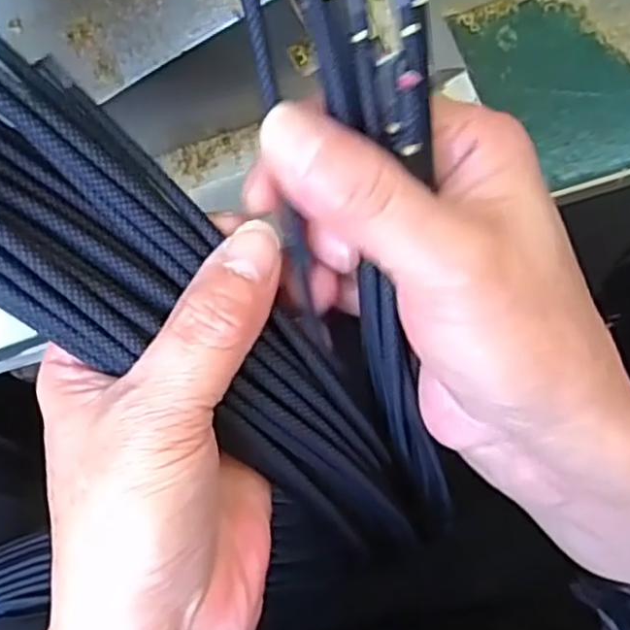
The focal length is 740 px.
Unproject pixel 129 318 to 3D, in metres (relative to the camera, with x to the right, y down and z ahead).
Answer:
(-0.046, 0.001, 0.174)

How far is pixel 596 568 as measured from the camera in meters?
0.238

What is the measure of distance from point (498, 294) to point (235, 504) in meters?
0.087

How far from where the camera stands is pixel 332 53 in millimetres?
171

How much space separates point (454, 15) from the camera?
1.178 feet

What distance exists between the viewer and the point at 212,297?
0.560 ft

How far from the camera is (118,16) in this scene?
0.232 metres

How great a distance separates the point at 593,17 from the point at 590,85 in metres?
0.035

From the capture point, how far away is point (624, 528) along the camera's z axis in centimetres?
21.2

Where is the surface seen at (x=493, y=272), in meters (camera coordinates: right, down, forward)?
(0.038, -0.009, 0.172)

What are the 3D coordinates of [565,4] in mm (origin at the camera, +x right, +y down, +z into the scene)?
(112, -144, 367)

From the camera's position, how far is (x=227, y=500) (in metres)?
0.197

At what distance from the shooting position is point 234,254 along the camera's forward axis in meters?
0.177

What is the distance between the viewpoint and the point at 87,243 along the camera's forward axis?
17.1 cm
